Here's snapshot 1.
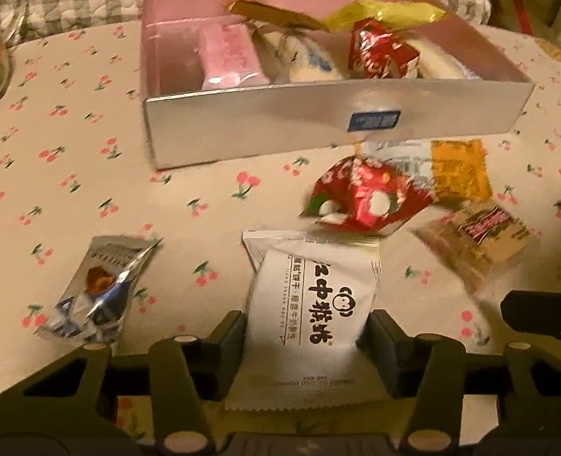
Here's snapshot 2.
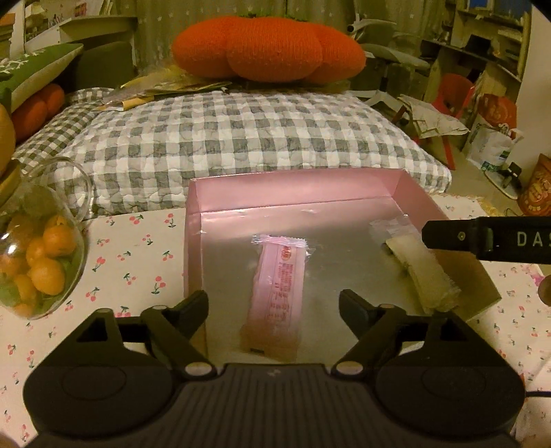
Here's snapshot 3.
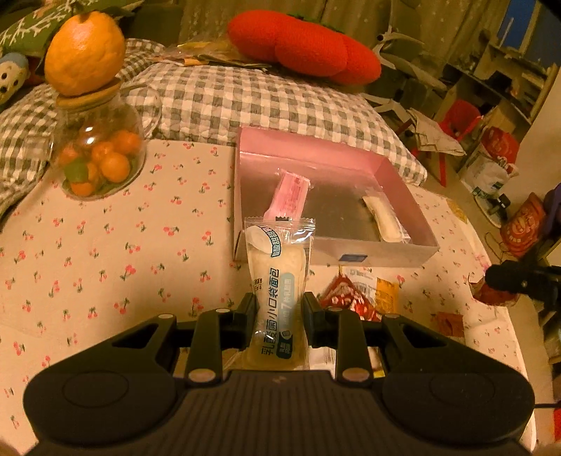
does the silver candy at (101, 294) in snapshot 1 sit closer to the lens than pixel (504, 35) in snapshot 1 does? Yes
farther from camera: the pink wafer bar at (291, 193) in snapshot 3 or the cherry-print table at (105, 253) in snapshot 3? The pink wafer bar
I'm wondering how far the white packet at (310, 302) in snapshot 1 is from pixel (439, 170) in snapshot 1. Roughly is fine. 11 centimeters
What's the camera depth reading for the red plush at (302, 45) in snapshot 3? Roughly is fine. 39 centimeters
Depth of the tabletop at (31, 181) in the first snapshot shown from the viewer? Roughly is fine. 21 centimeters
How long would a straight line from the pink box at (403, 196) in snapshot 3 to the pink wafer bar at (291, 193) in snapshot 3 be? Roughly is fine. 19 centimeters
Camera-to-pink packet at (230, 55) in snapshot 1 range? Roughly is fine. 24 centimeters
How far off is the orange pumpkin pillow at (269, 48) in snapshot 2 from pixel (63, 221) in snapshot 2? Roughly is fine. 34 centimeters
